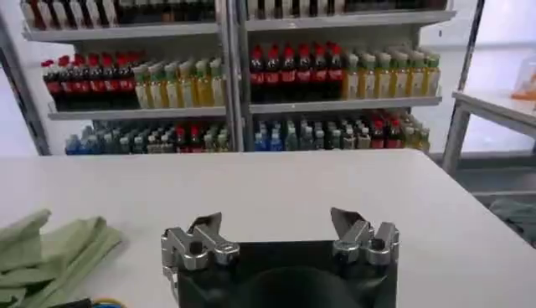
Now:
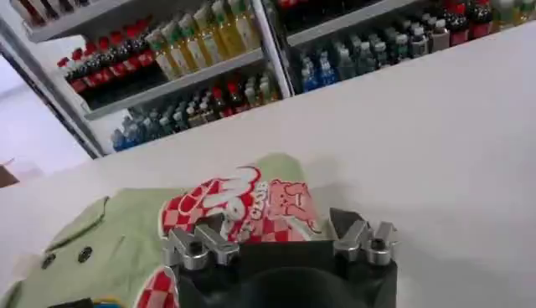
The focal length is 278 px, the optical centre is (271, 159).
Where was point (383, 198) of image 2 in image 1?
[242, 223]
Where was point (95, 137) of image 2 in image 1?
[48, 136]
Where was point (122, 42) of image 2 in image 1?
[110, 65]
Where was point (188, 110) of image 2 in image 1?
[150, 138]
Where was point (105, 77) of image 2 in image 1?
[82, 88]
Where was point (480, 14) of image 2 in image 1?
[392, 132]
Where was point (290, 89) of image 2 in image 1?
[243, 146]
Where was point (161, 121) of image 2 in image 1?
[121, 140]
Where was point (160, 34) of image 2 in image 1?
[146, 70]
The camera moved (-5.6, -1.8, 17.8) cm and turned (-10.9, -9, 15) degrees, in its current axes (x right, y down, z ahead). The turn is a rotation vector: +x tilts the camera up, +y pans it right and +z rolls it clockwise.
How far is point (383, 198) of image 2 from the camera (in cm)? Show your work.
Same point in image 1: (242, 223)
Lens distortion: small
Without the rotation = (242, 223) rotated by (10.9, 9, -15) degrees = (296, 169)
Shift in x = 296 - 383 = -87 px
Pixels from centre = 296 - 271 = 25 px
Depth = (focal length * move right - pixels from centre * move ahead) / shift = (278 * (-5.6) - 25 * 17.8) / (-87) = (-1556.8 - 445) / (-87) = -2001.8 / (-87) = 23.0 cm
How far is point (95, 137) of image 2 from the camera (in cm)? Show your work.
Same point in image 1: (48, 136)
Lens distortion: small
Without the rotation = (48, 136) rotated by (10.9, 9, -15) degrees = (104, 136)
Shift in x = 104 - 95 = 9 px, too small to triangulate
Depth ~ 209.5 cm
